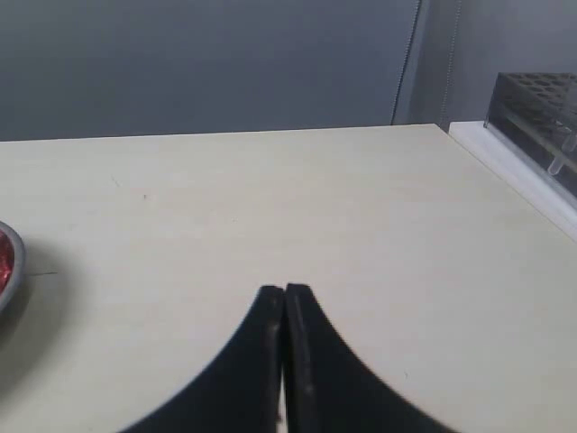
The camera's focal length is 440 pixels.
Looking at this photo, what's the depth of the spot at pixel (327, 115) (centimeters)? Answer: About 96.8 cm.
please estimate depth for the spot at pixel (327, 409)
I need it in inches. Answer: It's about 2.5 in away.
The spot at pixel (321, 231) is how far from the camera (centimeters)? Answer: Roughly 46.6 cm.
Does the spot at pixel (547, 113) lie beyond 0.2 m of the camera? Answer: Yes
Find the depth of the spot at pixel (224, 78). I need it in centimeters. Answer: Looks like 87.5 cm.
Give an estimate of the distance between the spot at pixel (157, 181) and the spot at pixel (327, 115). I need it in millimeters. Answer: The distance is about 518 mm.
